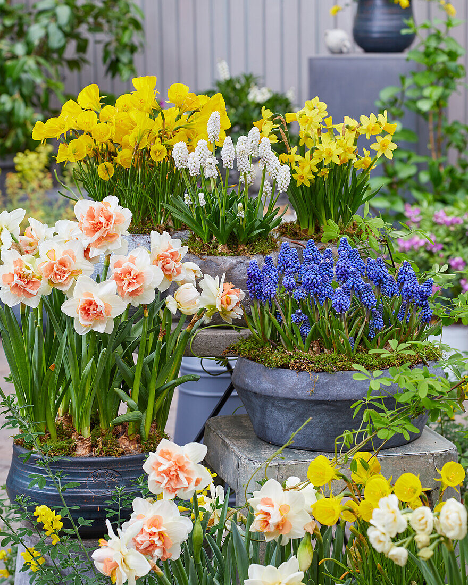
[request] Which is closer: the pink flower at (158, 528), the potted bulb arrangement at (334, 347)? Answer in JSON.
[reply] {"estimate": "pink flower"}
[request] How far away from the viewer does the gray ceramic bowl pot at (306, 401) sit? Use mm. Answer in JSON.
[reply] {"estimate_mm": 1423}
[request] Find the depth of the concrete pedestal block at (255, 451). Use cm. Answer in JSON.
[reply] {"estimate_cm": 147.8}
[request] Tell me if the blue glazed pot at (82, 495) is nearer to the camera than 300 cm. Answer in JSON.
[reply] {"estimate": true}
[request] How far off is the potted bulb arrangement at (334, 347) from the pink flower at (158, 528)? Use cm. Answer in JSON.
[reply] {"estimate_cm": 40.4}
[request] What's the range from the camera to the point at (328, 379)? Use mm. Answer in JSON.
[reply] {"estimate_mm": 1416}
